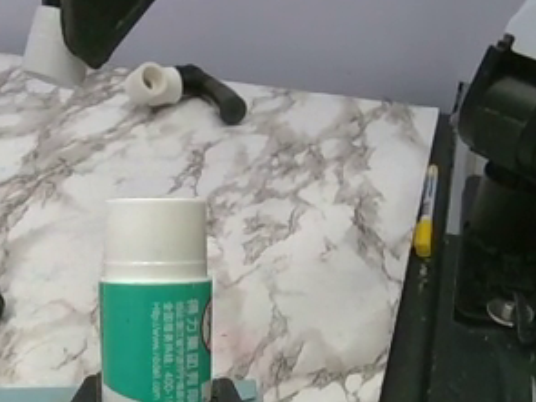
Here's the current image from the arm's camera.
**Question:** Edge to edge, how wide is the small white cap at (157, 237), in inches?
**Answer:** About 0.7 inches

**Question:** Report the point-to-point distance between the green glue stick at (157, 286) and the small white cap at (157, 237). Report lengths in inches.
**Answer:** About 0.3 inches

